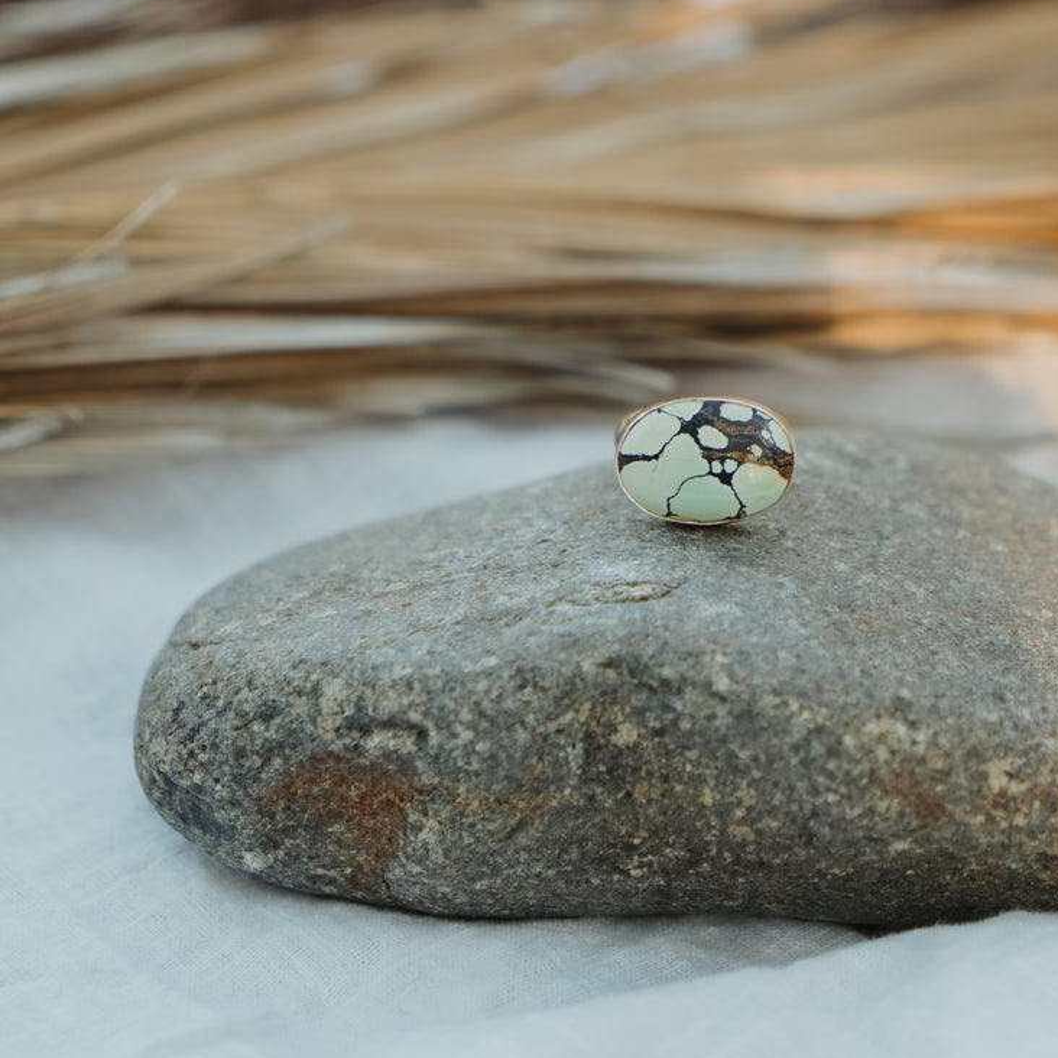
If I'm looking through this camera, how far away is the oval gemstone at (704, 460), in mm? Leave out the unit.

265

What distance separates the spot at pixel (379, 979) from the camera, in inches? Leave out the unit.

9.7

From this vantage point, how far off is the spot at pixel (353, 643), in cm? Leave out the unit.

25.3

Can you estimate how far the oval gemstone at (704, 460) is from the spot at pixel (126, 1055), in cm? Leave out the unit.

9.5

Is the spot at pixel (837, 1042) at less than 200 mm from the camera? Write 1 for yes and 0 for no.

0

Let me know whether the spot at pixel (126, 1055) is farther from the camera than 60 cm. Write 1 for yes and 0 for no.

0

